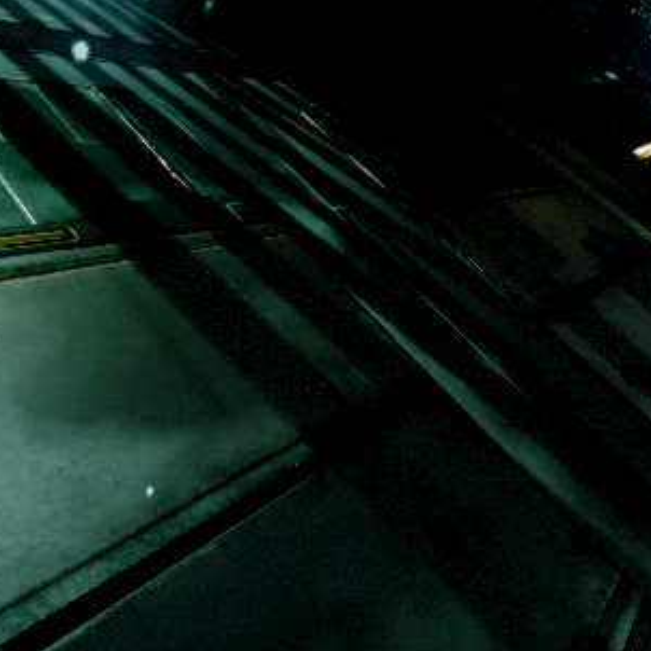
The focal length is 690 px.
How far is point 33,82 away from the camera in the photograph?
6.95 feet

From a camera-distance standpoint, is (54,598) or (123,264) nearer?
(54,598)

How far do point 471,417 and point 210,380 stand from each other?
0.84 meters

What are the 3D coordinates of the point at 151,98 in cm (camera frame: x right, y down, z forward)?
(-66, -87, 250)

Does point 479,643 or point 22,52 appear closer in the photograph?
point 479,643

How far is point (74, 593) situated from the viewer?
1108mm

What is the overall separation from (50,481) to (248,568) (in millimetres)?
383

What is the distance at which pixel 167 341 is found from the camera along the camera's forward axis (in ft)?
5.25

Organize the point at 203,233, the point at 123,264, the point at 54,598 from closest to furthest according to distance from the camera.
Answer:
the point at 54,598 → the point at 123,264 → the point at 203,233

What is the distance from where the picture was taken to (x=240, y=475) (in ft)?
4.74

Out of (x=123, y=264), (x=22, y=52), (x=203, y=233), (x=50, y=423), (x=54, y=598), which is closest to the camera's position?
(x=54, y=598)

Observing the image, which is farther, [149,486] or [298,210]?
[298,210]

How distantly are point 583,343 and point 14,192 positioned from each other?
2245 millimetres

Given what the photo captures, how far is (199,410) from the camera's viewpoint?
1507 mm

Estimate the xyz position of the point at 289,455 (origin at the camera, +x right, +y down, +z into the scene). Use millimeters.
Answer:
(-82, 272, 1560)

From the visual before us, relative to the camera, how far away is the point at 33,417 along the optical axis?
1273 mm

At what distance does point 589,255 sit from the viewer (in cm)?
393

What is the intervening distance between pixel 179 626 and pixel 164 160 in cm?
149

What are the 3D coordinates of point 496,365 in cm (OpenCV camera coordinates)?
(57, 12, 240)

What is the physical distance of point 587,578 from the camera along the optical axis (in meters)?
1.82

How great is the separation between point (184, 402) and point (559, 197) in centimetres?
375

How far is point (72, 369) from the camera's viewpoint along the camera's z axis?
140 centimetres

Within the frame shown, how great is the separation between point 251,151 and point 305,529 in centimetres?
161
